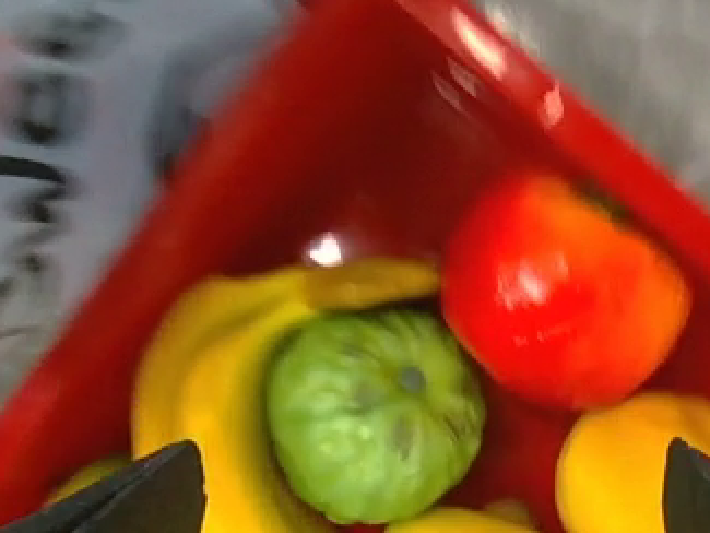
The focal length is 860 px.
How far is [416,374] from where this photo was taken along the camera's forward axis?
0.902ft

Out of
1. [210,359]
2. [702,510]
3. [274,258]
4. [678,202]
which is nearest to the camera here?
[702,510]

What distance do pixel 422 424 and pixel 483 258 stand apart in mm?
56

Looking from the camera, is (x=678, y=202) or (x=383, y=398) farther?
(x=383, y=398)

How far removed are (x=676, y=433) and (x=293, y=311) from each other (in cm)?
13.2

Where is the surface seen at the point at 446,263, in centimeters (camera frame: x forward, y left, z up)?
(28.3, -3.1, 0.1)

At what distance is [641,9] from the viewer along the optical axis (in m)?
0.315

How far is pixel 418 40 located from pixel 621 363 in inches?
4.66

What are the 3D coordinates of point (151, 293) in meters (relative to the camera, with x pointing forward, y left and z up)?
(0.288, 0.065, -0.010)

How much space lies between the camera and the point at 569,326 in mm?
249

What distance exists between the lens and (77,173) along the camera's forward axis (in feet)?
0.823

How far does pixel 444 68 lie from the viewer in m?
0.288

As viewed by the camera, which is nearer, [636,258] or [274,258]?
[636,258]

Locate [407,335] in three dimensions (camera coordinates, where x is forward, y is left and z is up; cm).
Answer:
(28.2, -1.8, -2.3)

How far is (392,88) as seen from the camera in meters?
0.319

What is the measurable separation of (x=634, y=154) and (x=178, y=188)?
13.8 cm

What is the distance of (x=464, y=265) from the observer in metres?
0.270

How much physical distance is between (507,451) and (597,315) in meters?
0.099

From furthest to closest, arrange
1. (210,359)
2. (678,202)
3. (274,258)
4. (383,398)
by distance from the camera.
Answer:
(274,258) → (210,359) → (383,398) → (678,202)

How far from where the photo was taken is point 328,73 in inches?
10.86

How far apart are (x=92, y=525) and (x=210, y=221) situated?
0.184 metres

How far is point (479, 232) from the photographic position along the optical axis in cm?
26.8

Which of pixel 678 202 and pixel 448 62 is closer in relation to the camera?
pixel 678 202
